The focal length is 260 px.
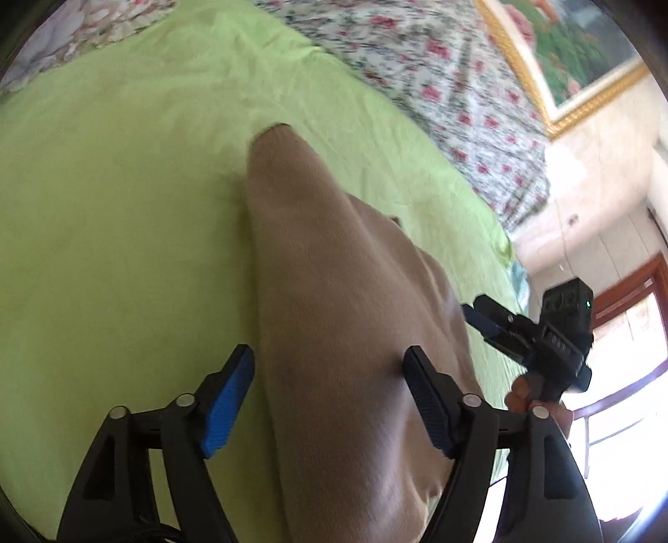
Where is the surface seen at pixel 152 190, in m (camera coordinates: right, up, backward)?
(-0.127, 0.063, -0.143)

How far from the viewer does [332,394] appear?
0.11 metres

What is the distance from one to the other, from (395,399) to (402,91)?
1.741 ft

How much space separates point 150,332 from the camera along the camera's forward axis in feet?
0.38

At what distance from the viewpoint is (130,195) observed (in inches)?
5.14

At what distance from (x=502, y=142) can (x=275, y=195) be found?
29.16 inches

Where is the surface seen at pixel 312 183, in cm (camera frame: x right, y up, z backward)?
(-1.2, 6.5, -16.7)

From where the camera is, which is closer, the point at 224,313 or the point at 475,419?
the point at 475,419

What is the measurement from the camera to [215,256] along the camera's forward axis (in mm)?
162

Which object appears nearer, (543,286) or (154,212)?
(154,212)

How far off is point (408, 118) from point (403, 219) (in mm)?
246

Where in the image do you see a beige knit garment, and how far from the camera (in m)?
(342,293), 0.133 m

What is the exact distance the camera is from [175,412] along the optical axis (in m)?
0.06

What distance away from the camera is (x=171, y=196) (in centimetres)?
15.3

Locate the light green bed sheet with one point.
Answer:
(105,209)

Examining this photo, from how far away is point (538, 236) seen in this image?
1.32 m

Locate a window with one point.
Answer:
(626, 376)

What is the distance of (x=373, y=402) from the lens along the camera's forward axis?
10.7 cm

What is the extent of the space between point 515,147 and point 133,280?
0.91 metres
